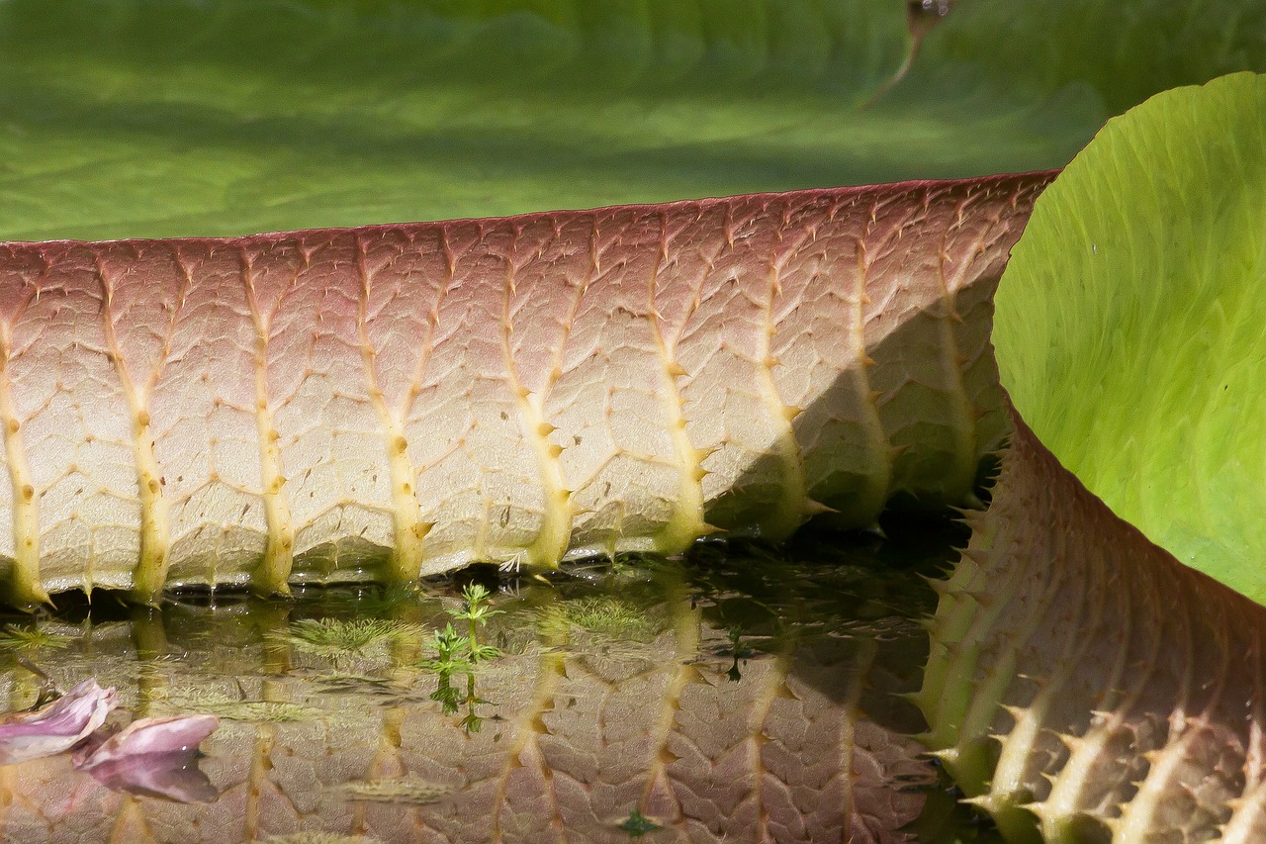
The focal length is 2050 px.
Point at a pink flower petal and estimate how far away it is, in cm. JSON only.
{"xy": [152, 739], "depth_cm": 61.7}
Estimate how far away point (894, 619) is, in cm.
73.1
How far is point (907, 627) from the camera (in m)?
0.722
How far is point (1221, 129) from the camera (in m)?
0.614
